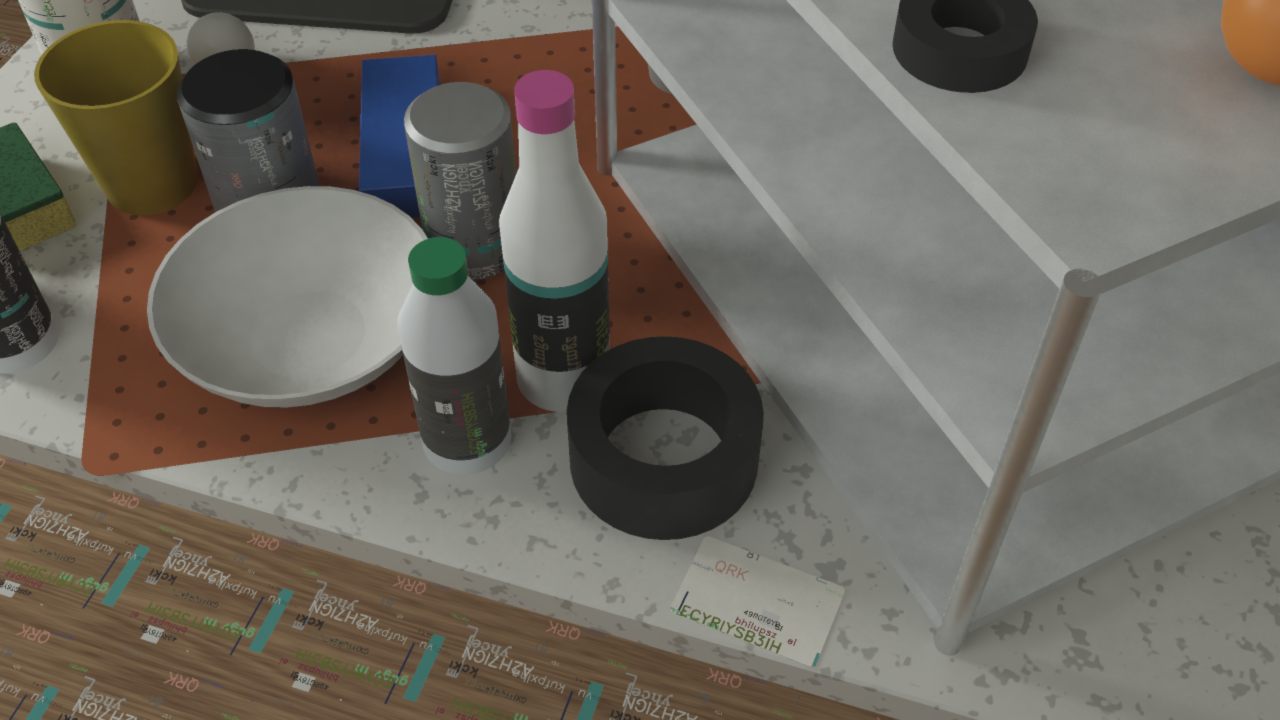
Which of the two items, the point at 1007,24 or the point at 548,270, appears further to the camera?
the point at 548,270

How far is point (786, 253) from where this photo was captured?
914 millimetres

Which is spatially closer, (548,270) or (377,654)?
(548,270)

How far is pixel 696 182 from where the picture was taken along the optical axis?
0.96 metres

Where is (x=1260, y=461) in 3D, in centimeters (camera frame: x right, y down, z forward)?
(36.9, 6.0, 80.6)

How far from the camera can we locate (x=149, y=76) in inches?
37.23

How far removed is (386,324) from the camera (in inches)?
34.71

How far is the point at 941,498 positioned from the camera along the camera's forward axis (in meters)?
0.79

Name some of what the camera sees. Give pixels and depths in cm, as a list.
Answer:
- bottle [453,361]: 73.3 cm

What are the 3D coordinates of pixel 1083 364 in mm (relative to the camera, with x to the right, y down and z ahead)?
(220, 2, 673)

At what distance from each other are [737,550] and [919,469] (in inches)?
4.72

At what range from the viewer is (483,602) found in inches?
71.63

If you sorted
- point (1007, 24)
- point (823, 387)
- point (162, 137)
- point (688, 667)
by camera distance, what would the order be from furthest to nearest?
point (688, 667) → point (162, 137) → point (823, 387) → point (1007, 24)

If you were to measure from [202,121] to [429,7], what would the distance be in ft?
0.94

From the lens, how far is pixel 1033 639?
0.75 meters

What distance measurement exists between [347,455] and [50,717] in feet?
3.70

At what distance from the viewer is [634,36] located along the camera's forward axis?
0.85 metres

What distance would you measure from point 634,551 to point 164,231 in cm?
41.7
